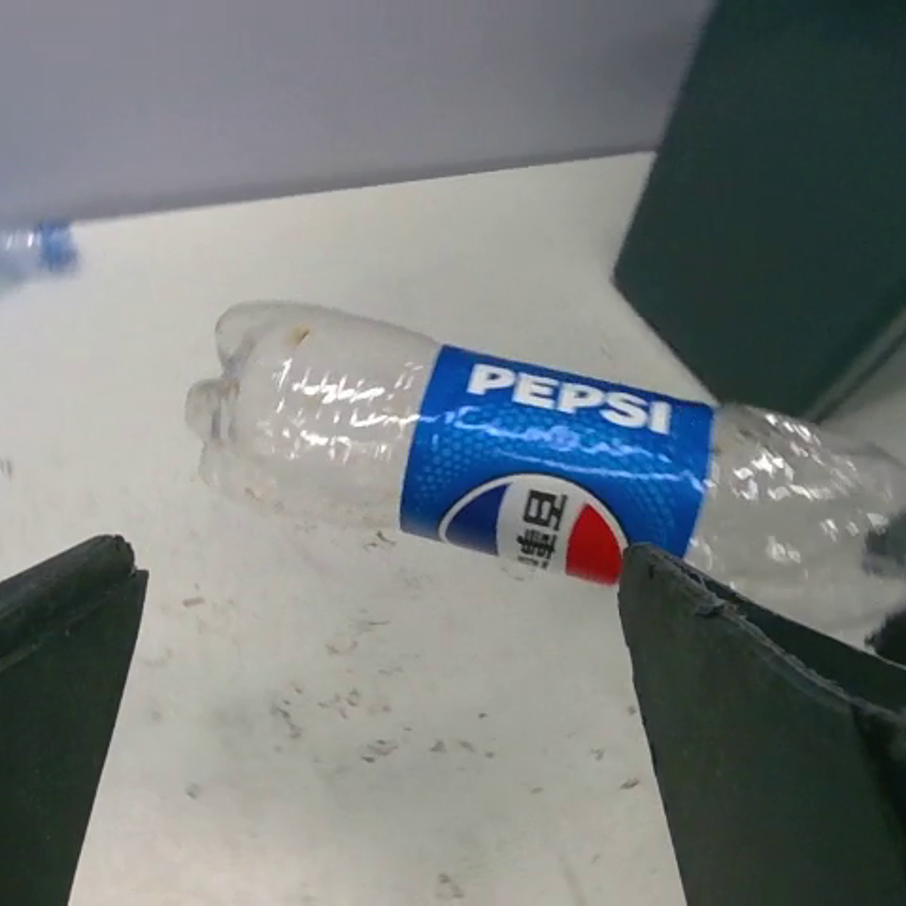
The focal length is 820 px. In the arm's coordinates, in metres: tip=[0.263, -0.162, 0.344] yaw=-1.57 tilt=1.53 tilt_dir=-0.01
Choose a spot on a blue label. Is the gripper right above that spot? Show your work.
Blue label: at (559, 457)
Spot straight below the gripper: (310, 884)
Gap right in the picture ≈ 0.048 m
Gap up in the picture ≈ 0.050 m
Picture right, in the arm's axes = (cos(yaw), sin(yaw)) = (cos(-1.57), sin(-1.57)) = (0.001, -1.000)
Picture up, in the arm's axes = (-sin(yaw), cos(yaw)) = (1.000, 0.001)
Move = gap right · picture right + gap up · picture up = 0.048 · (0.001, -1.000) + 0.050 · (1.000, 0.001) = (0.050, -0.048) m
Target = tip + move = (0.263, -0.162) + (0.050, -0.048) = (0.313, -0.210) m
Length of the move = √(0.050² + (-0.048)²) = 0.069 m
Lined up (within 0.02 m)? 0.069 ≥ 0.02, so no
